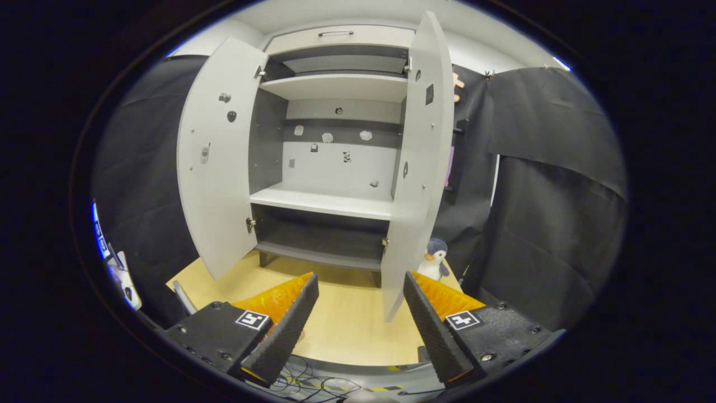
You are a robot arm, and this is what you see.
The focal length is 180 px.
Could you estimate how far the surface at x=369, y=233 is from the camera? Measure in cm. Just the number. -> 79
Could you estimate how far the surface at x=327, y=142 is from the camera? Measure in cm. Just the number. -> 68
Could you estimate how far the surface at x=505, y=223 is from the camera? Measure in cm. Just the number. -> 70
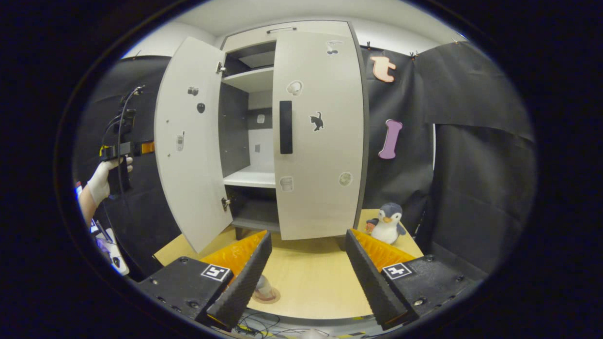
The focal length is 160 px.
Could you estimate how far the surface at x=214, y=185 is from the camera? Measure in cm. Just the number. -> 47
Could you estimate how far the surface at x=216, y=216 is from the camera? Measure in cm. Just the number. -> 47
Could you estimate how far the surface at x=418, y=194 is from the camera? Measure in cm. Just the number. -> 89
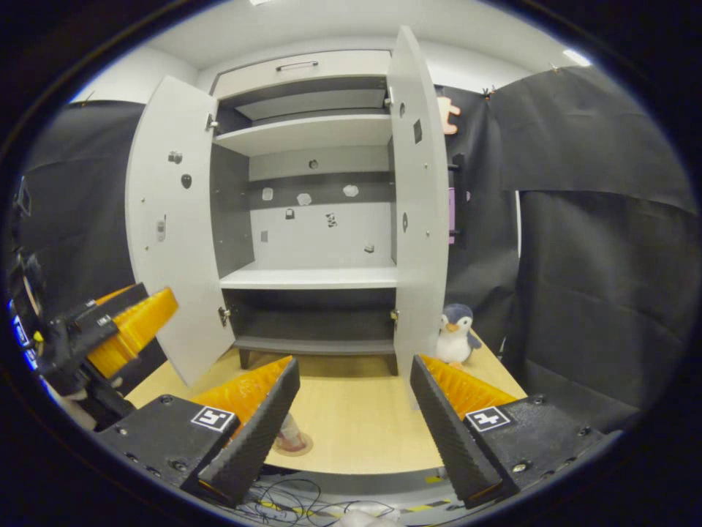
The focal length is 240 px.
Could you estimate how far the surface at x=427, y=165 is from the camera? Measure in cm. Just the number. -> 26
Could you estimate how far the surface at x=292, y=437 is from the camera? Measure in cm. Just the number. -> 31
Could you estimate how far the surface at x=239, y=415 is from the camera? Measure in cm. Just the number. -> 7
